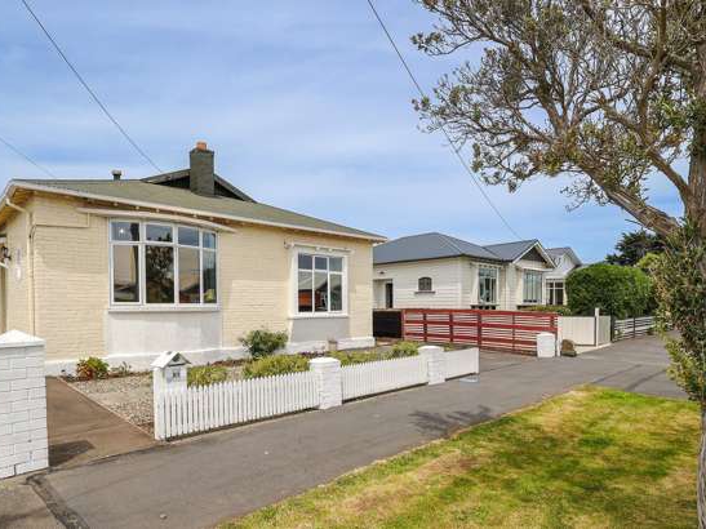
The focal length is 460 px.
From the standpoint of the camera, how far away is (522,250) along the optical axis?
28523 millimetres

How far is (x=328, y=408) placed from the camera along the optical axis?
848cm

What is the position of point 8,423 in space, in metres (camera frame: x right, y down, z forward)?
(-3.94, 1.82, 5.07)

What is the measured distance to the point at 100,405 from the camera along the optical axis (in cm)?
800

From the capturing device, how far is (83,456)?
572 cm

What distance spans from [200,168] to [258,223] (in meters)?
4.24

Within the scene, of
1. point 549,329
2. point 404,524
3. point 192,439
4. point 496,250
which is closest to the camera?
point 404,524

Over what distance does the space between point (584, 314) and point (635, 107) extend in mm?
19438

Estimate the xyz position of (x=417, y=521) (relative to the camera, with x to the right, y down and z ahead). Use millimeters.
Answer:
(600, 2418, 4321)

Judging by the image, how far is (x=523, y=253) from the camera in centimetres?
2819

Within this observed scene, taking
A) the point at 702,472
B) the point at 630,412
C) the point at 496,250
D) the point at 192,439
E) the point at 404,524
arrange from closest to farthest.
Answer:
the point at 702,472 → the point at 404,524 → the point at 192,439 → the point at 630,412 → the point at 496,250

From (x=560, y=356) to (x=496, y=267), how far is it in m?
11.0

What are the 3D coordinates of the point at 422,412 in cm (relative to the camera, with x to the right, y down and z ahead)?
(126, 271, 843)

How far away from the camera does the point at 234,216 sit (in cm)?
1300

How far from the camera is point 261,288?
556 inches

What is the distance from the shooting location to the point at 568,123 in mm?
4630

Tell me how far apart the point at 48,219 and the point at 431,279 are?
60.4ft

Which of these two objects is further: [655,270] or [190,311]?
[190,311]

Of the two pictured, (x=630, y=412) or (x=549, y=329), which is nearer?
(x=630, y=412)

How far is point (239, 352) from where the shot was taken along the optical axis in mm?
13397

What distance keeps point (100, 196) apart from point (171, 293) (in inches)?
114

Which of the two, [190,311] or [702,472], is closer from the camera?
[702,472]

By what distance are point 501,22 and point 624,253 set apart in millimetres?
56056
